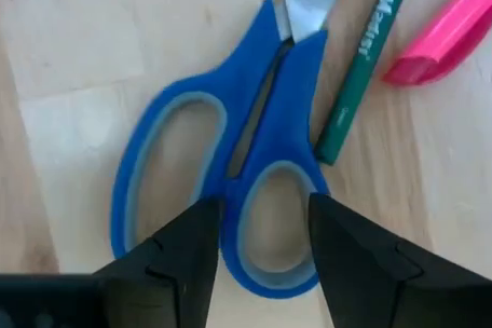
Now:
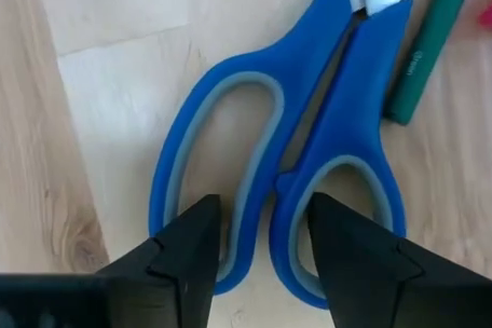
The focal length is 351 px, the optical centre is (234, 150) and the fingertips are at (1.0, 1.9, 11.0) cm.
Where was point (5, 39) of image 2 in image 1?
out of view
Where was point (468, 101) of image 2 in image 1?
[380, 144]
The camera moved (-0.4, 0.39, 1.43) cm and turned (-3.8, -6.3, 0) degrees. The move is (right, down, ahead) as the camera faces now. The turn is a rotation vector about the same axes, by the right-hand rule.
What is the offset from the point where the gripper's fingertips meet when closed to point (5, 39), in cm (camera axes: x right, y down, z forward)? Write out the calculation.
Match in image 1: out of view, so can't triangulate
Depth by eye ≈ 10.2 cm
Right of the camera = (x - centre x) × depth / focal length = (5 - 234) × 10.2 / 351 = -6.7 cm
Down from the camera = (y - centre y) × depth / focal length = (39 - 150) × 10.2 / 351 = -3.2 cm
Offset = (right, down, depth) - fingertips = (-6.7, -3.2, 10.2) - (1.0, 1.9, 11.0) = (-7.7, -5.1, -0.8) cm
Between the fingers? no
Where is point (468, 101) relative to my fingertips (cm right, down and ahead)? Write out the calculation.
Match in image 1: (380, 144)
Lens distortion: small
Corrected for the turn = (380, 144) rotated by (3.8, 6.3, 0) degrees = (428, 120)
Disparity in x = 428 - 468 = -40 px
Pixels from centre = 428 - 234 = 194 px
Depth = (focal length × move right - pixels from centre × move ahead) / disparity = (351 × (-0.4) - 194 × 1.43) / (-40) = (-140.4 - 277.42) / (-40) = -417.82 / (-40) = 10.4 cm
Right of the camera = (x - centre x) × depth / focal length = (468 - 234) × 10.4 / 351 = 6.9 cm
Down from the camera = (y - centre y) × depth / focal length = (101 - 150) × 10.4 / 351 = -1.5 cm
Offset = (right, down, depth) - fingertips = (6.9, -1.5, 10.4) - (1.0, 1.9, 11.0) = (5.9, -3.4, -0.6) cm
Between the fingers? no
